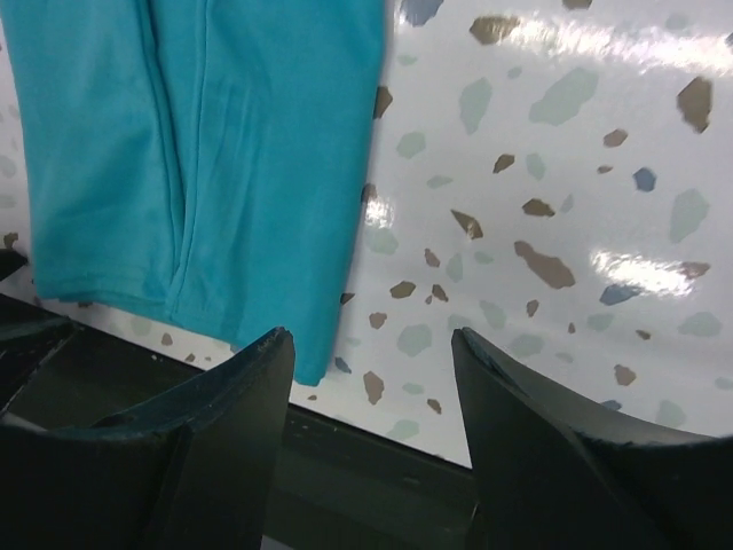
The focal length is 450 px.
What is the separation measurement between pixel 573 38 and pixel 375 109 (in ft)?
0.280

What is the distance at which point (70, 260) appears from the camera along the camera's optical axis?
0.284 metres

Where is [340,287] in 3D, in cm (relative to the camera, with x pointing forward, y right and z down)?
(23.5, -1.8, 0.3)

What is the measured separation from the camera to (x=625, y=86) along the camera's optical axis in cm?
17.1

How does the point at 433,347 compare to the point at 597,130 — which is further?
the point at 433,347

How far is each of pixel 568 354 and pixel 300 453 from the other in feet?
0.567

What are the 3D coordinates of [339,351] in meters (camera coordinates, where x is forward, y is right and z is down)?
(0.254, -0.020, 0.039)

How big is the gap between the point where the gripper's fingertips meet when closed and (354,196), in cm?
9.1

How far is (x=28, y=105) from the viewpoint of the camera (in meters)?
0.266

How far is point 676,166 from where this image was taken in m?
0.174

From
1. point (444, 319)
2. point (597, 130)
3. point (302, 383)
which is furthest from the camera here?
point (302, 383)

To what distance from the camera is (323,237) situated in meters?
0.228

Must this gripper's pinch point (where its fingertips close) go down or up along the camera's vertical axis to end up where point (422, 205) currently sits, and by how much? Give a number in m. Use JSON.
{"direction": "up", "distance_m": 0.054}

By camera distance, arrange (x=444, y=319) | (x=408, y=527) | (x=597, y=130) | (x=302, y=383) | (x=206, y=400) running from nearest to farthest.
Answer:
(x=206, y=400)
(x=597, y=130)
(x=444, y=319)
(x=302, y=383)
(x=408, y=527)

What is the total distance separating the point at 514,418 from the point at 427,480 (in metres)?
0.195

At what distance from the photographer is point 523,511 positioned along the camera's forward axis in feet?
0.259

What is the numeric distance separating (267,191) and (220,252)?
4.4 centimetres

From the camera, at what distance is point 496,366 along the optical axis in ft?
0.349

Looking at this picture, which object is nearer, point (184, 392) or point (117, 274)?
point (184, 392)

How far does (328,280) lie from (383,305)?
0.103 ft

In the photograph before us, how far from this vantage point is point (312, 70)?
0.204 metres

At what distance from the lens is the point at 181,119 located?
23.6 cm

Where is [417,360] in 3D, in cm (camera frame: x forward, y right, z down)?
(23.9, 2.2, 4.1)

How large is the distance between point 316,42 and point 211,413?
0.582ft

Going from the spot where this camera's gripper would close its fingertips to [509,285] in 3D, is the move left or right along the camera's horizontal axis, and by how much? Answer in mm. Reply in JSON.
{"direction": "right", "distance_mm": 64}

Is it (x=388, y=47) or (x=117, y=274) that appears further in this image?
(x=117, y=274)

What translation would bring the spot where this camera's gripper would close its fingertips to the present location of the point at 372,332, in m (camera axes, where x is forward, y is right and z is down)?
(0.094, 0.000, 0.009)
